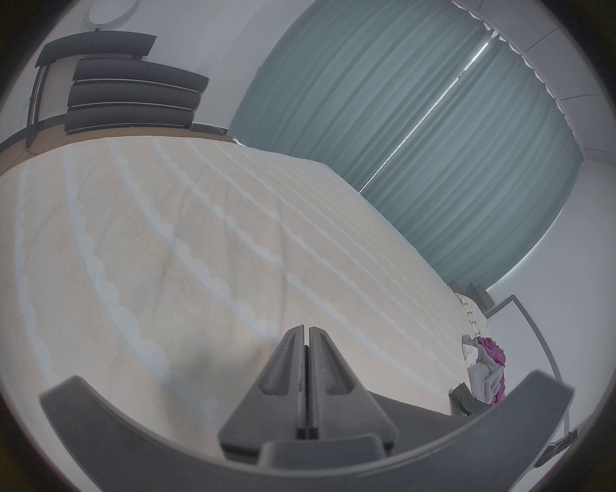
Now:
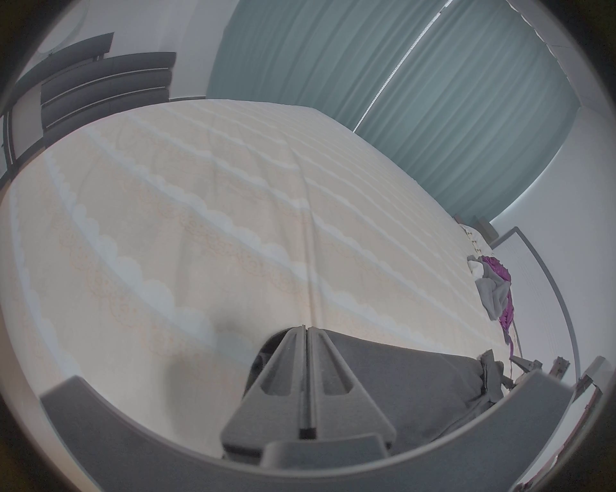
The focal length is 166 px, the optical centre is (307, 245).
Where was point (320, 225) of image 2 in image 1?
hidden
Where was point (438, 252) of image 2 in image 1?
[433, 350]
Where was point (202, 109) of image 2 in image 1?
[197, 154]
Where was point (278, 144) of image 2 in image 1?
[268, 218]
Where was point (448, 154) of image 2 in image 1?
[450, 222]
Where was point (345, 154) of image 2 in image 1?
[346, 227]
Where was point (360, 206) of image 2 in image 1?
[351, 312]
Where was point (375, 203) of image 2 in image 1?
[370, 302]
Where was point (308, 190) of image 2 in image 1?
[286, 298]
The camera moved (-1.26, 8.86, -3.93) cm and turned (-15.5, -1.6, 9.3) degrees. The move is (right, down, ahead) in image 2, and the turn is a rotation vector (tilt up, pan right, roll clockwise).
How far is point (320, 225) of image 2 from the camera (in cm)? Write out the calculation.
Same point in image 1: hidden, so can't triangulate
Depth ≈ 19.0 cm
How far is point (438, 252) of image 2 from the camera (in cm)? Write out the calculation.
Same point in image 1: (433, 350)
Lens distortion: too large to triangulate
Depth ≈ 35.7 cm
